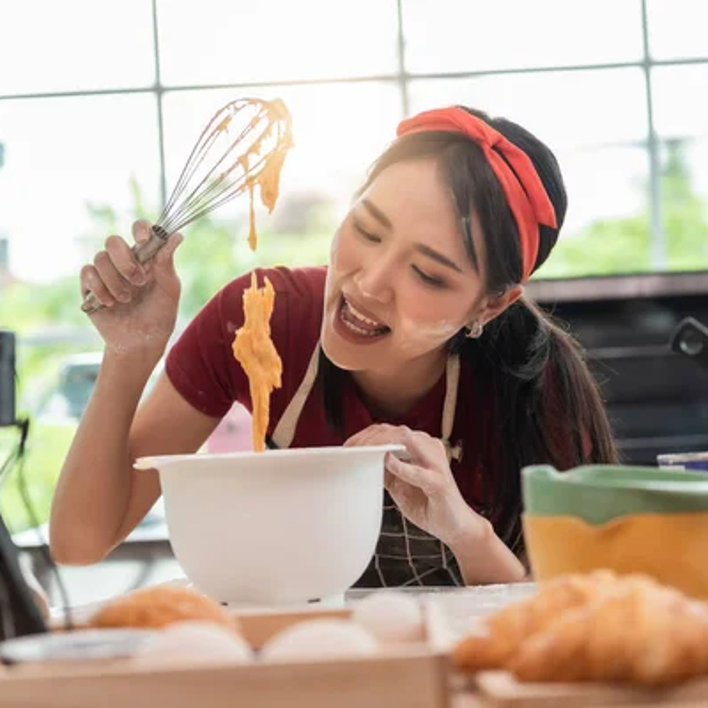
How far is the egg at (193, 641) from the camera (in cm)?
55.2
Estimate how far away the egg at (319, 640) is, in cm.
55.6
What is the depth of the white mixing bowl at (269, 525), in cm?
92.9
